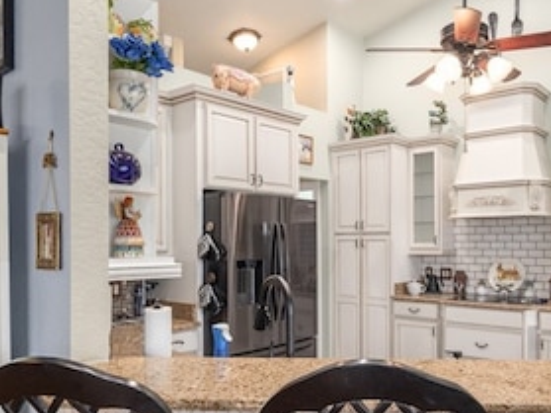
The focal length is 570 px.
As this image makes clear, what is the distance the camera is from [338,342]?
17.2 ft

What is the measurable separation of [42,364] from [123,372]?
1.96 ft

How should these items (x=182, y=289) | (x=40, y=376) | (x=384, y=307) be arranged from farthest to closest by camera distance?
(x=384, y=307) > (x=182, y=289) > (x=40, y=376)

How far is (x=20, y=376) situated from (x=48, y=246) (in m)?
0.88

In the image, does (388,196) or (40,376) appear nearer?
(40,376)

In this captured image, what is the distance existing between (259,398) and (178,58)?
2606 mm

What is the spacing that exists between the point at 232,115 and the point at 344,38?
2084 mm

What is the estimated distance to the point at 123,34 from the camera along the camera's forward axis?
2.34m

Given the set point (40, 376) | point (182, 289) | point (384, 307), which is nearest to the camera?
point (40, 376)

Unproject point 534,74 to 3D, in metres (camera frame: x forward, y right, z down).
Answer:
(4.66, 2.22, -1.13)

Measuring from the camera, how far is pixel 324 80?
5426 mm

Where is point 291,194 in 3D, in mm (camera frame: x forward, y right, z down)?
(4491, 150, -82)

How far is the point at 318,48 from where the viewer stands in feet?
18.0

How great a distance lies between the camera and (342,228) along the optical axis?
5286 mm

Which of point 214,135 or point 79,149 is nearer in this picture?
point 79,149

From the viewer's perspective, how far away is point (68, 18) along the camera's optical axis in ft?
6.47

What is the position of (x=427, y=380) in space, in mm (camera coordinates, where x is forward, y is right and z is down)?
(952, 269, 306)

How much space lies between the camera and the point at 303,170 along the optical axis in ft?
16.9

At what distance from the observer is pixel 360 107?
5.76 metres

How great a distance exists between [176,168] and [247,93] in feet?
2.55

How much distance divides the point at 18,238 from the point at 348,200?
136 inches

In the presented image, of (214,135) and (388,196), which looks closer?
(214,135)

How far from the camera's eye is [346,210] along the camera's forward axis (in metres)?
5.26
